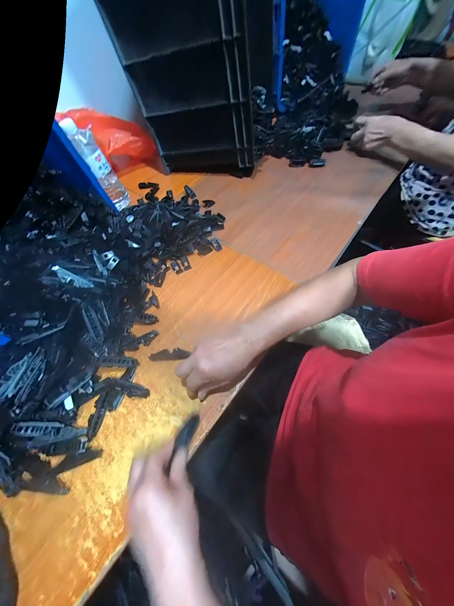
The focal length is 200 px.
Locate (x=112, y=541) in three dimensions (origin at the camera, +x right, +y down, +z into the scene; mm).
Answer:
(-158, 330, 273)

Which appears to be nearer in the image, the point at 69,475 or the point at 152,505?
the point at 152,505

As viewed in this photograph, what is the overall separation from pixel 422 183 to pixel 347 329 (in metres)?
0.555

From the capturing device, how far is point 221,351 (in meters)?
0.294

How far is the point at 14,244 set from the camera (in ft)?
1.309

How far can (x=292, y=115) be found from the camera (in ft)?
2.659

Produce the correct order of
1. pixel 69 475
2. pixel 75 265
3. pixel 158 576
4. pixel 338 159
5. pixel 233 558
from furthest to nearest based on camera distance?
pixel 338 159, pixel 233 558, pixel 75 265, pixel 69 475, pixel 158 576

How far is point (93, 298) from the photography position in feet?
1.296

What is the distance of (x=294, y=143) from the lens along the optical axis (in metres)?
0.672

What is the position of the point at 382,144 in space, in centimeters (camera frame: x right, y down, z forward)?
(45.4, -46.4, 57.9)

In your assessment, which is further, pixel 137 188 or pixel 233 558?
pixel 137 188

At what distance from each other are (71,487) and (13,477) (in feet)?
0.297

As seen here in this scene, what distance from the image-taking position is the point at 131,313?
1.376ft

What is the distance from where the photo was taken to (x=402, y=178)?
730 mm

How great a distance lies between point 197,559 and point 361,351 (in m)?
0.549

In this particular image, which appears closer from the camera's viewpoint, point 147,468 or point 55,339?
point 147,468

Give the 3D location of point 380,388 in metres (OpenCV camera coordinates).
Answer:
(0.176, 0.098, 0.227)

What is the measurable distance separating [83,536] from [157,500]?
166 mm

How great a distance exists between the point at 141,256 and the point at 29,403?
342 mm

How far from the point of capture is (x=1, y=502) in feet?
1.007

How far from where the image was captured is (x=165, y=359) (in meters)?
0.379

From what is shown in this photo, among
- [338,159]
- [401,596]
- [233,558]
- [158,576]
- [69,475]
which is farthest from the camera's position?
[338,159]

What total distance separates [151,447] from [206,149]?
76.1 cm
